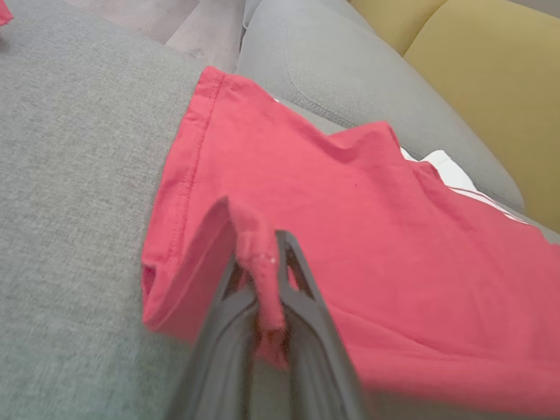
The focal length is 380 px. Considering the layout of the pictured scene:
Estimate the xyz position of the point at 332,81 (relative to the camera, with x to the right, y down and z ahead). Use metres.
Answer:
(0.089, -0.216, 0.643)

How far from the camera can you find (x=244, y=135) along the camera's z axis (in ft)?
0.872

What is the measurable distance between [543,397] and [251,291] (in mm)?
172

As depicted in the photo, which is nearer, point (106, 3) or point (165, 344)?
point (165, 344)

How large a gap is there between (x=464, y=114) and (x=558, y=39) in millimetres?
269

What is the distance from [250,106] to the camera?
301 millimetres

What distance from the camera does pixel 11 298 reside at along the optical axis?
0.123 metres

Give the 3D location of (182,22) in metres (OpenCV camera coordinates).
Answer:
(-0.433, -0.841, 1.676)

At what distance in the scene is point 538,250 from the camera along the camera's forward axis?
32.2cm

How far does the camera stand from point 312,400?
63mm

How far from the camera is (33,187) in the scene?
156 mm

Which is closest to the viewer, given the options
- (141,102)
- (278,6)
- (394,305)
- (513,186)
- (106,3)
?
(394,305)

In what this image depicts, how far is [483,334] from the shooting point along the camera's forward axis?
216 mm

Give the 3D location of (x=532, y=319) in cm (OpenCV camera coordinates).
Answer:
(16.2, 7.1, 24.5)

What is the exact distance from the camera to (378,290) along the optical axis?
210mm

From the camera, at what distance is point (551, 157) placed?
79.4cm

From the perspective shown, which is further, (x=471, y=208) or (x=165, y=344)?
(x=471, y=208)

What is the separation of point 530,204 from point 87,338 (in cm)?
88.7

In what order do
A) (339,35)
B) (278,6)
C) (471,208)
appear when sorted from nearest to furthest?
1. (471,208)
2. (339,35)
3. (278,6)

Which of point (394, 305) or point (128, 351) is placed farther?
point (394, 305)

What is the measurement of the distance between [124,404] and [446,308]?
0.178 meters

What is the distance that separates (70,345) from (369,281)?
14.8 cm

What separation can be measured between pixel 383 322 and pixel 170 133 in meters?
0.162
